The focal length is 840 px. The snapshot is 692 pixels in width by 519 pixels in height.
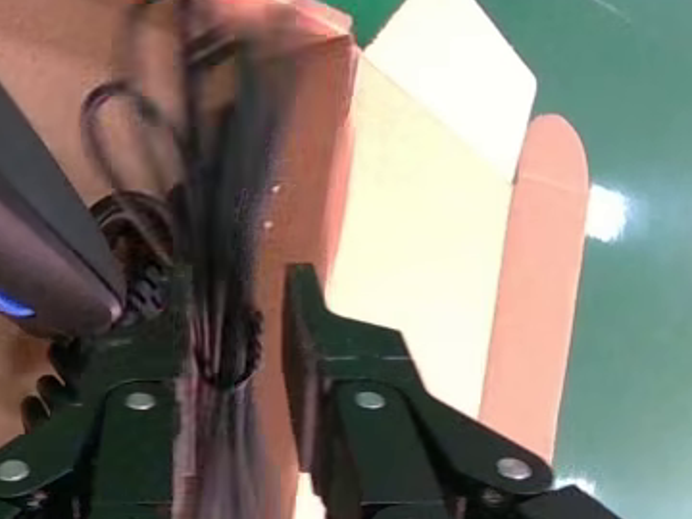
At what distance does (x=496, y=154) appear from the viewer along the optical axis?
16.92 inches

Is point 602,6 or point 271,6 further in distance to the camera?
point 602,6

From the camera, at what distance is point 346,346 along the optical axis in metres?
0.127

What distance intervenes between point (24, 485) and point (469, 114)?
33.8 centimetres

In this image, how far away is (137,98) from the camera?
0.272 metres

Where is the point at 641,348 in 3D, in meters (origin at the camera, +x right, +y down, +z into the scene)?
(0.178, 0.056, 0.555)

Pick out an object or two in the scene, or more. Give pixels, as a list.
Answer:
- power cord [222, 145]

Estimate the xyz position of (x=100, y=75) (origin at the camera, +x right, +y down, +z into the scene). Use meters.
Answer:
(-0.081, -0.061, 0.270)

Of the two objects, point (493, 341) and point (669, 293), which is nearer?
point (493, 341)

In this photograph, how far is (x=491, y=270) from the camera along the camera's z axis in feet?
1.420

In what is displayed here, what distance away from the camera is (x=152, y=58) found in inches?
11.22

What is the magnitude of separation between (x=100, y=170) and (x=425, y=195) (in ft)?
0.545

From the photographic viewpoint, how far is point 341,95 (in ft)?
0.981

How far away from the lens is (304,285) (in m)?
0.145

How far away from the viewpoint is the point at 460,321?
0.415 meters

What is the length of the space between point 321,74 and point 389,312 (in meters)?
0.119

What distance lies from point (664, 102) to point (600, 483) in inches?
9.40

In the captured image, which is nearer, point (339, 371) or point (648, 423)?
point (339, 371)
